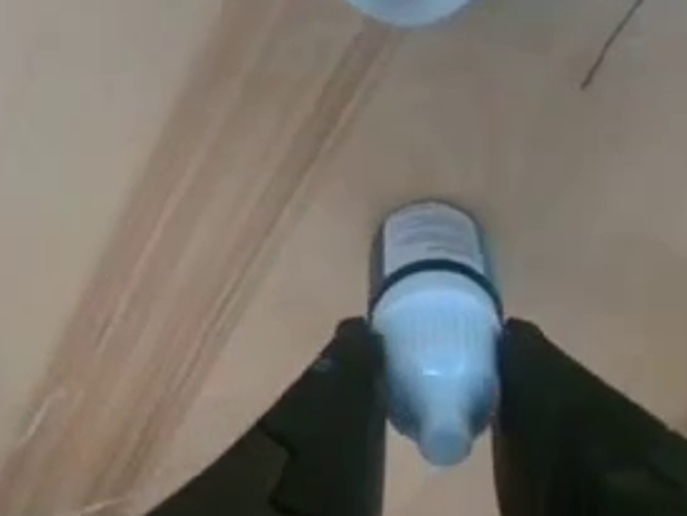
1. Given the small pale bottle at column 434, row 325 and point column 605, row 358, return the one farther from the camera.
Point column 605, row 358.
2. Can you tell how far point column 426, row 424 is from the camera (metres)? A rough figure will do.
0.09 metres.
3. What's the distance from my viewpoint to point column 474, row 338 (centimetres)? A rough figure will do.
10 centimetres.
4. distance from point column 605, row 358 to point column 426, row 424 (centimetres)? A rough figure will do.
6 centimetres.
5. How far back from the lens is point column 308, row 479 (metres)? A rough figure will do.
0.07 metres.
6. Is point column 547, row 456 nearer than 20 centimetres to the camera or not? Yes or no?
Yes.
